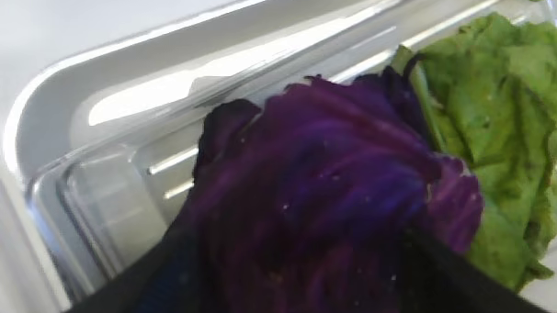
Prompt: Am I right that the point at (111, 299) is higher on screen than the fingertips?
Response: no

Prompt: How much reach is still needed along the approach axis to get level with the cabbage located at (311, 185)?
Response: about 16 millimeters

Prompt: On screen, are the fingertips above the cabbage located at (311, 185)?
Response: no

